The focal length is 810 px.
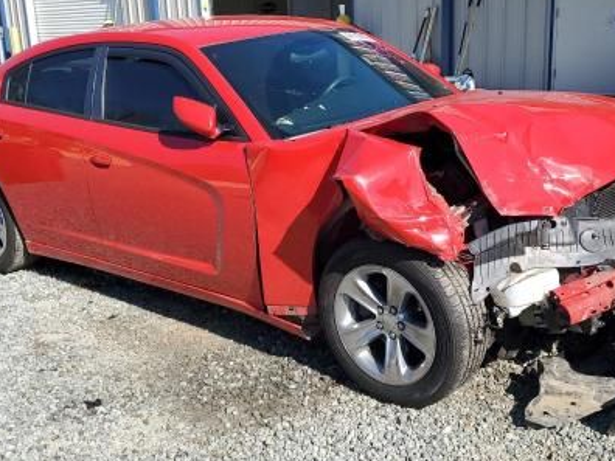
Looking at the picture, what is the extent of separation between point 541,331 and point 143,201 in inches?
79.6

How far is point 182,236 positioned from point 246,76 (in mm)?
829

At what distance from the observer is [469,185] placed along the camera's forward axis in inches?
128

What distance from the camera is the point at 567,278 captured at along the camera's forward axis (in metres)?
3.09

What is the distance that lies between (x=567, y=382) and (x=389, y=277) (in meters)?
0.84

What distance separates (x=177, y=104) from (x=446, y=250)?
144cm

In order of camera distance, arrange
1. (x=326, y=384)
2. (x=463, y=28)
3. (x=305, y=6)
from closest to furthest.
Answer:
1. (x=326, y=384)
2. (x=463, y=28)
3. (x=305, y=6)

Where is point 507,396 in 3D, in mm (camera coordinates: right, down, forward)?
(836, 695, 3369)

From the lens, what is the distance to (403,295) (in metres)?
3.19

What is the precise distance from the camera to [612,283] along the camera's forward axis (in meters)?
3.07

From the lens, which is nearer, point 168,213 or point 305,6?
point 168,213

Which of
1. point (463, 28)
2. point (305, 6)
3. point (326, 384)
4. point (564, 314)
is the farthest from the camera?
point (305, 6)

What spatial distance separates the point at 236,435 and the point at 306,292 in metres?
0.66

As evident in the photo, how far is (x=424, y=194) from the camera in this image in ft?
9.83

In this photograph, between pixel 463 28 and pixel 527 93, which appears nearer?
pixel 527 93

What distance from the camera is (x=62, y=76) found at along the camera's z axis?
4.67m

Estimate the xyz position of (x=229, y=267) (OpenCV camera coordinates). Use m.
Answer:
(-0.36, 0.17, 3.72)

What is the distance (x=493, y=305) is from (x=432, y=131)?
2.42 ft

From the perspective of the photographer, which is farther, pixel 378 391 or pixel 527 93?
pixel 527 93

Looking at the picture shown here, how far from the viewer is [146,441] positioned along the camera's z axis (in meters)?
3.24

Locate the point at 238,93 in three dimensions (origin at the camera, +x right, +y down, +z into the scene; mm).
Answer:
(-321, -637, 3742)

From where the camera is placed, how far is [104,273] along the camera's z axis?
5.33m

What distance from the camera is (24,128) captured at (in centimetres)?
475
